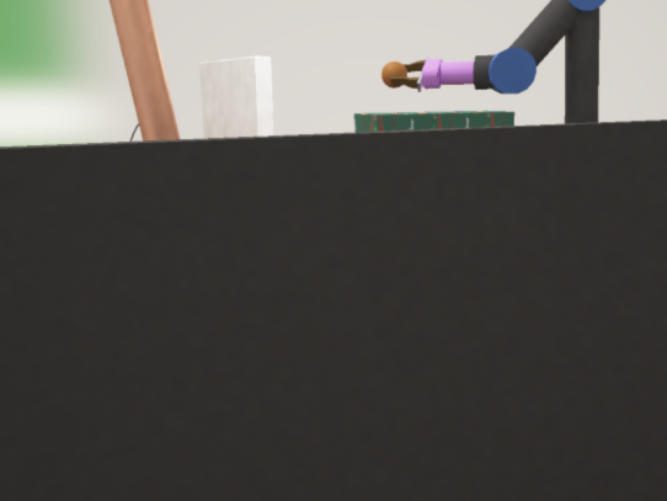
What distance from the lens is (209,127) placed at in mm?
2612

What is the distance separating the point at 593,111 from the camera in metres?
1.35

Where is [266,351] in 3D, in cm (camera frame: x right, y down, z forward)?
(-5.4, 8.1, 54.0)

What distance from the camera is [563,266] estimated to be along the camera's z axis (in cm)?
70.5

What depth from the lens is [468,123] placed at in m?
0.82

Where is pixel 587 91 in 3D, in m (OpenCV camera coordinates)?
(0.528, -0.330, 1.340)

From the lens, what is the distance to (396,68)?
1386 mm

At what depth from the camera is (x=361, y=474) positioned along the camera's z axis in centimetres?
61.6

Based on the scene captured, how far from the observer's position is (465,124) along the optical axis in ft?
2.68

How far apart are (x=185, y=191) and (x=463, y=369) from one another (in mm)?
337

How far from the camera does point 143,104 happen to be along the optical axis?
2.458 feet

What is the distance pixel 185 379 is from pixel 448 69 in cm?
102.8

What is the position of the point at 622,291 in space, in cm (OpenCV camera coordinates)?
(34.3, 4.8, 76.8)

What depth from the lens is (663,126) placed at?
2.455 feet
